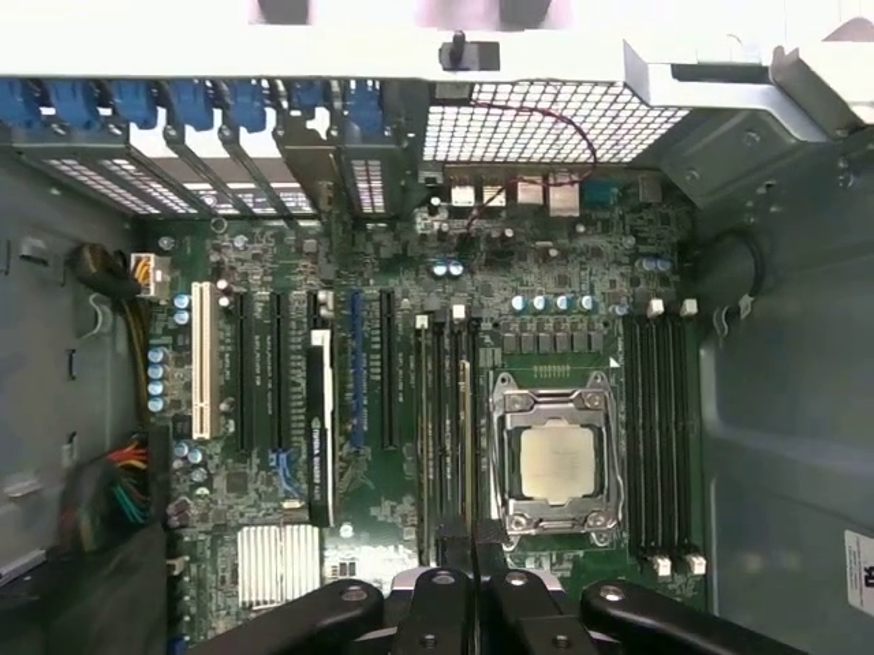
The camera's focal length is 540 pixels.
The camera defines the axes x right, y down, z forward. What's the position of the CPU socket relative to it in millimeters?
(70, 82, 310)
